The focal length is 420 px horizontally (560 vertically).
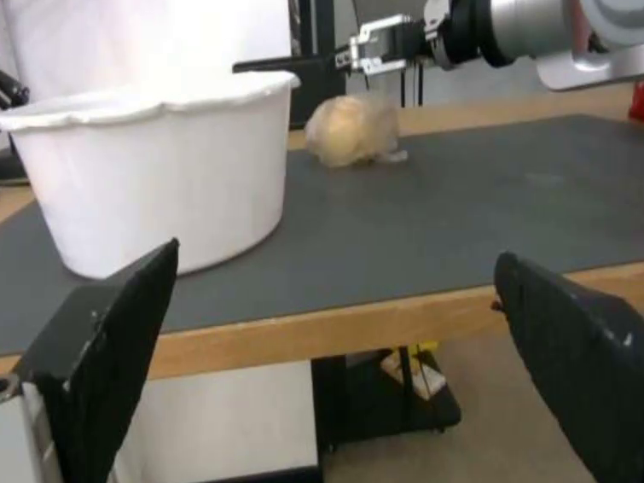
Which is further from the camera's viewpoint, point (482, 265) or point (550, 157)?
point (550, 157)

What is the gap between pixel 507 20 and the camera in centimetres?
35.2

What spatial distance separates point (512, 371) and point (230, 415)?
1.017m

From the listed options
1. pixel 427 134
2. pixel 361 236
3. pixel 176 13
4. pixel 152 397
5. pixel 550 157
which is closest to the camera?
pixel 361 236

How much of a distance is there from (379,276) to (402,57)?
8.83 inches

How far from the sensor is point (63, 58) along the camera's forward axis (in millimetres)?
807

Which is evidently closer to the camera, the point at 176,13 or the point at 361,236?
the point at 361,236

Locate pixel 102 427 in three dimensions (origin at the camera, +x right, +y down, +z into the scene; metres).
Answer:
(-0.048, 0.031, 0.087)

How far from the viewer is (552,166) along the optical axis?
46.1 centimetres

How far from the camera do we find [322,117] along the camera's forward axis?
50.6cm

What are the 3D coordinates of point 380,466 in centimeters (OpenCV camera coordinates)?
(16.9, 49.4, 120.1)

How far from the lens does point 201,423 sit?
108.8cm

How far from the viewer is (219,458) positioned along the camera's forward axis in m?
1.121

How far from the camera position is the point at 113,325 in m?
0.092

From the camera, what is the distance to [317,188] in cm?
46.0

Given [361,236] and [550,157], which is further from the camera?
[550,157]

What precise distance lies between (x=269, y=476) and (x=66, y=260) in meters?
0.964

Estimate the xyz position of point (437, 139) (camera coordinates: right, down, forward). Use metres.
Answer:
(0.161, -0.107, 0.598)

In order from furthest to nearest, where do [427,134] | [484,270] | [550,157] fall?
[427,134]
[550,157]
[484,270]

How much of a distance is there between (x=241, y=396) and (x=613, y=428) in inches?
42.16

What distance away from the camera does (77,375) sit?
78 mm

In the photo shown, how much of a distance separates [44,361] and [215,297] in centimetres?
21.0

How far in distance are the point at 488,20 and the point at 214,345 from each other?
0.992 ft
